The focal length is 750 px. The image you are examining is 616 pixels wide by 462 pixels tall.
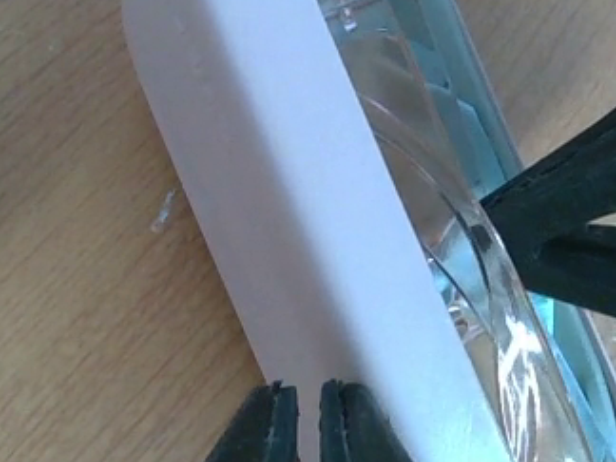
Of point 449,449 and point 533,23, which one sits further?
point 533,23

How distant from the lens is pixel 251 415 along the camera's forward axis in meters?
0.084

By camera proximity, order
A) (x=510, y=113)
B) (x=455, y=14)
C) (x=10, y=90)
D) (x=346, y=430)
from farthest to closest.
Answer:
(x=510, y=113) → (x=455, y=14) → (x=10, y=90) → (x=346, y=430)

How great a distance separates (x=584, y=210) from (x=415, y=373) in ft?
0.226

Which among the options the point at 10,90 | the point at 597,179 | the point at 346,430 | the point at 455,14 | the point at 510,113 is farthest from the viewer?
the point at 510,113

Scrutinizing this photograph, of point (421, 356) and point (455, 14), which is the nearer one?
point (421, 356)

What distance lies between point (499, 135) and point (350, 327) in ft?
0.374

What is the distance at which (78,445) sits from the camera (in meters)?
0.157

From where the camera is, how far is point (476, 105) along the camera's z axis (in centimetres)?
18.7

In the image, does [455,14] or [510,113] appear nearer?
[455,14]

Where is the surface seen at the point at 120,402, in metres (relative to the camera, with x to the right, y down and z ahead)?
(-0.040, 0.036, 0.160)

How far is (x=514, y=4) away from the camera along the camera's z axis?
0.211 meters

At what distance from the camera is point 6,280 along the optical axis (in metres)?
0.154

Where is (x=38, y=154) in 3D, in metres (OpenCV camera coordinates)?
(-0.058, -0.016, 0.158)

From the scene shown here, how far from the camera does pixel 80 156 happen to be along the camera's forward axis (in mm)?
161

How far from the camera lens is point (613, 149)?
0.439 ft

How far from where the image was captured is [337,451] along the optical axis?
7.7 cm

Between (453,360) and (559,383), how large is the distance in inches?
4.21

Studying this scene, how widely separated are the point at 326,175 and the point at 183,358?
91mm

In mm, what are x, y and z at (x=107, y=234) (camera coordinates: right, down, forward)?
(-44, 1, 162)

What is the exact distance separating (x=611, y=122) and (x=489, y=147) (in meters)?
0.045

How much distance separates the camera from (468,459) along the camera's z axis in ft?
0.303
